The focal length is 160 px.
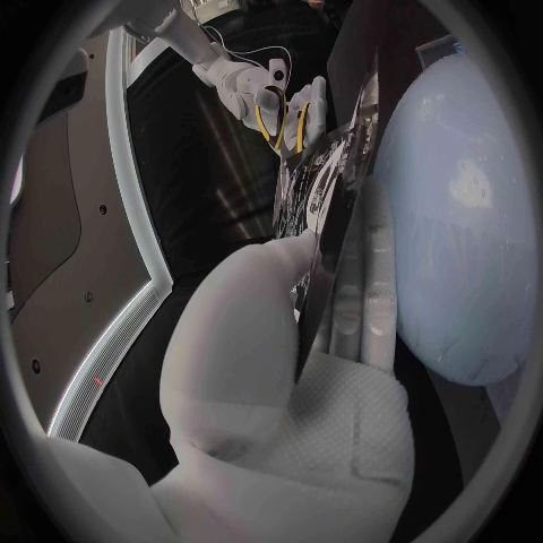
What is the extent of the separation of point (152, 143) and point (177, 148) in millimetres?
249

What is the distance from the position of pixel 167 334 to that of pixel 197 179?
0.95 metres

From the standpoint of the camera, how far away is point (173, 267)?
1314mm

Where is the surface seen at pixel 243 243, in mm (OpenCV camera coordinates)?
(-232, -174, 1197)

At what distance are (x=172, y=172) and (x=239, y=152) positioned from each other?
550 mm

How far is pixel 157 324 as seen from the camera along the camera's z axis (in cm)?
103.7

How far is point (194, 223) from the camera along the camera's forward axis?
1.15 meters

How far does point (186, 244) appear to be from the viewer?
3.996 ft

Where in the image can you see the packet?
[322, 191]

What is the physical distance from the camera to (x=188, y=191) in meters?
1.04

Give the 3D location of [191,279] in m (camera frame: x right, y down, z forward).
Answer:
(-0.776, 0.067, 1.354)

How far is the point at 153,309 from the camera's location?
1.15 meters

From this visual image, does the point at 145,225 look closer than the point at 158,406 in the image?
No

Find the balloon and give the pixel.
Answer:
(453, 215)

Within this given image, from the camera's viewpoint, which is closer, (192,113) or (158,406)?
(158,406)

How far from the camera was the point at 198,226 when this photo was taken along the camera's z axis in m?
1.16

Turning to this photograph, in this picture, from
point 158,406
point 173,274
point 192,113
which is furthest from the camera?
point 173,274

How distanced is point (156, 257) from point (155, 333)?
1.782ft

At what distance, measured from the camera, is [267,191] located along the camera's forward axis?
1075mm
